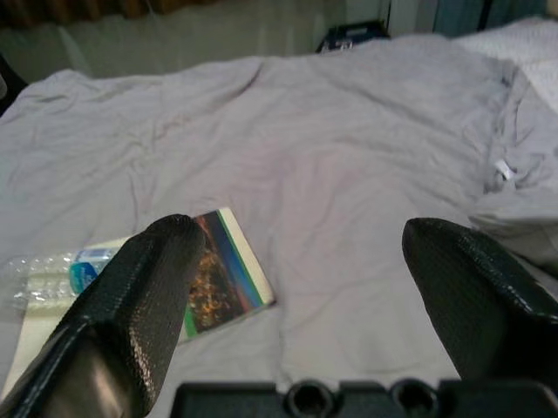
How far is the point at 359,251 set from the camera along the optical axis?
0.46 m

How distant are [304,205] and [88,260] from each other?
30.1 centimetres

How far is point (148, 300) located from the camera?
6.7 cm

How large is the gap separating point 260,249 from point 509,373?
1.378 ft

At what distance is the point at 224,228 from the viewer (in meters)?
0.52

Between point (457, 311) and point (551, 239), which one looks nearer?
point (457, 311)

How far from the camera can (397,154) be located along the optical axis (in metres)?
0.64

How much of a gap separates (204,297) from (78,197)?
0.33 m

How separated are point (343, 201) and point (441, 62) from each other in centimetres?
65.7

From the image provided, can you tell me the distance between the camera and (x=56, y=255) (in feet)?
1.60

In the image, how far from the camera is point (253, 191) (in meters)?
0.58

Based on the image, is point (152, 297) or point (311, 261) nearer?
point (152, 297)

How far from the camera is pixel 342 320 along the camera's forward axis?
15.21 inches

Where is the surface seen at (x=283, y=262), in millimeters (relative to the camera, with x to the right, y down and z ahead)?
(8, 73, 456)

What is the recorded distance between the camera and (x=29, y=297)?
43.2 cm

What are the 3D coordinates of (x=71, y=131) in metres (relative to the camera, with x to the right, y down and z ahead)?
(-0.479, -0.174, 0.820)

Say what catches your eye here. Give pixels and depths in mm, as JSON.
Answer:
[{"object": "booklet", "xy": [219, 274], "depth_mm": 450}]

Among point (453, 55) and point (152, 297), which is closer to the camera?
point (152, 297)
